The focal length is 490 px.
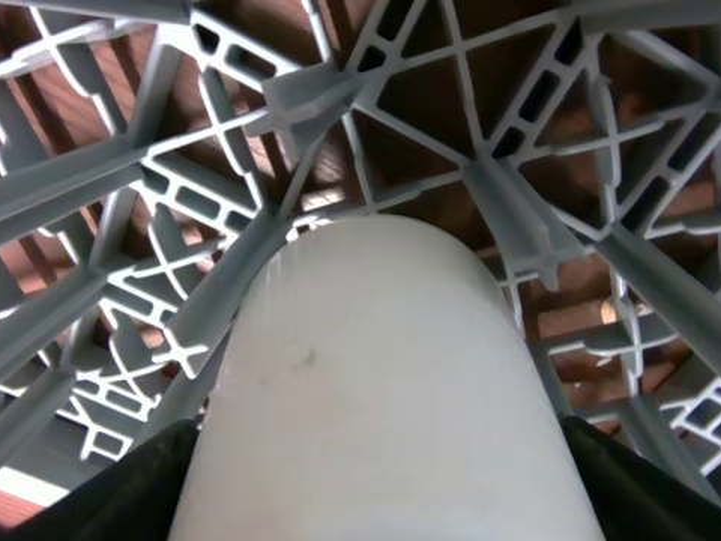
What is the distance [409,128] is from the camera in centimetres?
15.5

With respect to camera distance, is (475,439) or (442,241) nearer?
(475,439)

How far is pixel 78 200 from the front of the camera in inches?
5.38

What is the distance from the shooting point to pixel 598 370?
20.1cm

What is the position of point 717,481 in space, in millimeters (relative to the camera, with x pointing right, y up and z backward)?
(149, -88, -197)

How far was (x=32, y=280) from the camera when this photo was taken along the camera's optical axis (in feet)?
0.684

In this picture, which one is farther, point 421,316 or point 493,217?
point 493,217

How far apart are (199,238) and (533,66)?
0.129 m

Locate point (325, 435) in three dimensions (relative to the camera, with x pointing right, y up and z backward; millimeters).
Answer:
(-5, -23, -70)

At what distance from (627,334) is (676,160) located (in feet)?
0.203

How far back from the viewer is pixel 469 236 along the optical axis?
0.581 ft

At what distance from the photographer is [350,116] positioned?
6.08 inches

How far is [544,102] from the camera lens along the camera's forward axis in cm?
14.8

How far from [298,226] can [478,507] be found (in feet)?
0.411

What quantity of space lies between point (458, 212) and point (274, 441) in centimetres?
12.1

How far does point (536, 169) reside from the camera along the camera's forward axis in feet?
0.531

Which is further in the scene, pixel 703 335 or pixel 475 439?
pixel 703 335

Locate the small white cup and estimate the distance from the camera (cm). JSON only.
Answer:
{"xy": [370, 374], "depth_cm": 7.7}
